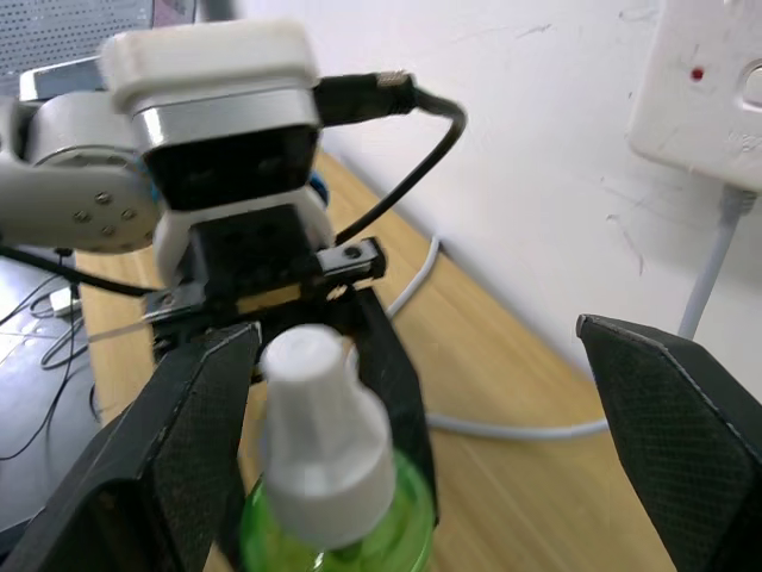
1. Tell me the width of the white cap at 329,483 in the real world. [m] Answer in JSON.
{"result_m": 0.025}
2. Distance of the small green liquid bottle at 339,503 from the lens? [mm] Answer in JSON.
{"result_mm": 90}
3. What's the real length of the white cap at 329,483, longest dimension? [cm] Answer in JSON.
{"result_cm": 4.6}
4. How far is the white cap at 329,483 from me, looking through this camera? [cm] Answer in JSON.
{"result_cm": 8.9}
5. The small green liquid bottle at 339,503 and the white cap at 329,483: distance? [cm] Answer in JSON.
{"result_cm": 0.5}
